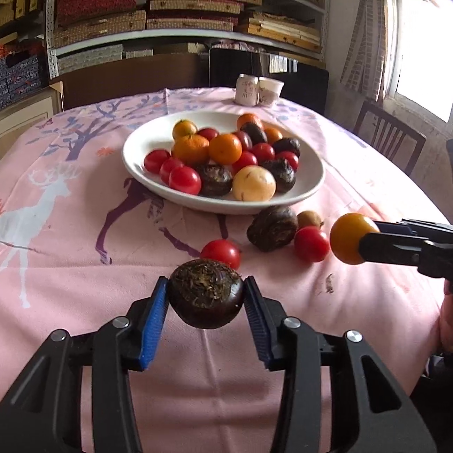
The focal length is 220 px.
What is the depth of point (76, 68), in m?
0.80
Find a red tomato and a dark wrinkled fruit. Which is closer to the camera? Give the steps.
Red tomato: pixel (221, 250), depth ≈ 14.9 cm
Dark wrinkled fruit: pixel (204, 288), depth ≈ 10.6 cm
Compare the depths: 10.6 < 14.9
Answer: dark wrinkled fruit
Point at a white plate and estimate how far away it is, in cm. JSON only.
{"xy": [155, 134], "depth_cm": 29.1}
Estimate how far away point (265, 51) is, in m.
1.11
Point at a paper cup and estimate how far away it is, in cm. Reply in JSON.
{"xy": [269, 87], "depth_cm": 48.3}
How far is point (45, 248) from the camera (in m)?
0.17
